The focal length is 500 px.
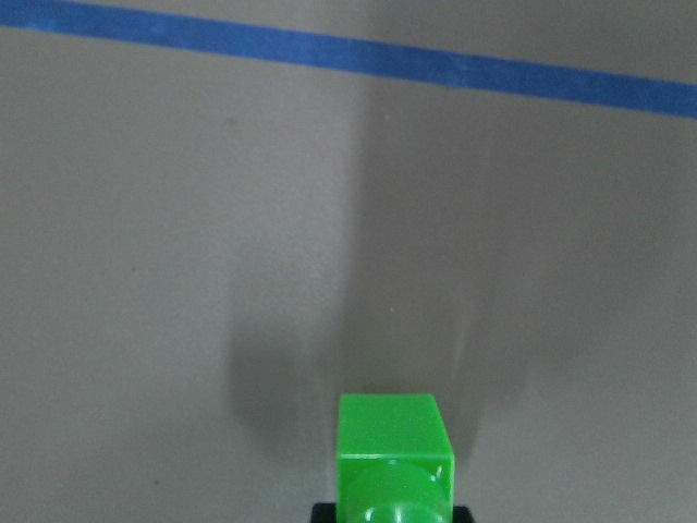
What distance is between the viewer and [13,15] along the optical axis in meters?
0.163

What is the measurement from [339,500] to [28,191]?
0.142 metres

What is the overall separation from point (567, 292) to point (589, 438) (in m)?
0.053

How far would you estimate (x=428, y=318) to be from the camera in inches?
6.78

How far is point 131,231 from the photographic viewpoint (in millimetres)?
171

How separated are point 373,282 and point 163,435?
93 millimetres

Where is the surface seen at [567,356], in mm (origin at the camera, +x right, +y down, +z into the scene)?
(75, 33, 173)

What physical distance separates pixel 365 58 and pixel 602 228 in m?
0.096

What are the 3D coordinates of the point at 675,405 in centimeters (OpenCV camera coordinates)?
(11.3, 5.1, 17.4)

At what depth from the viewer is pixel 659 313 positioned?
17.0cm

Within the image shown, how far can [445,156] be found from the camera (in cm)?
16.5

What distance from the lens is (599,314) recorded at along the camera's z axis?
0.559 ft

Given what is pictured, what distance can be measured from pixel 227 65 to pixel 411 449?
130mm

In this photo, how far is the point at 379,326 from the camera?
0.173m

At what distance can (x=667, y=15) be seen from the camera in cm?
15.6

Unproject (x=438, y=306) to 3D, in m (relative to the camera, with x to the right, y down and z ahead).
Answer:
(0.030, 0.016, 0.172)

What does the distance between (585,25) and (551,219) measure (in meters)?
0.061

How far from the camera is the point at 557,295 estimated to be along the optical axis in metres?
0.170

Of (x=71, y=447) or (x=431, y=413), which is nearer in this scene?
(x=431, y=413)

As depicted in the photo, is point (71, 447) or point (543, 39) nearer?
point (543, 39)
